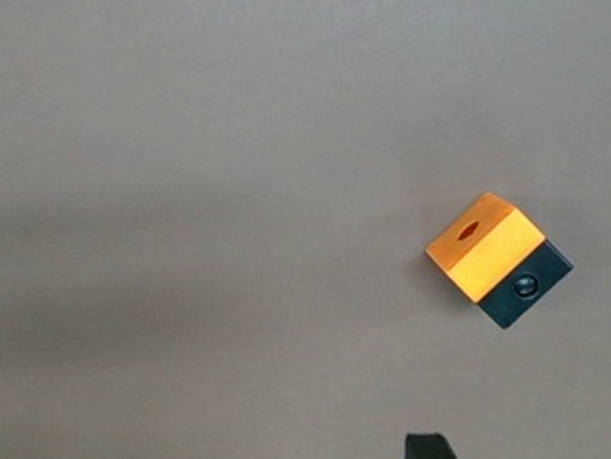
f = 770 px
- depth reading for pixel (x=265, y=426): 68.7 centimetres
- pixel of the orange block: (x=499, y=257)
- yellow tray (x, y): no yellow tray in this image
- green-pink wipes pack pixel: green-pink wipes pack not visible
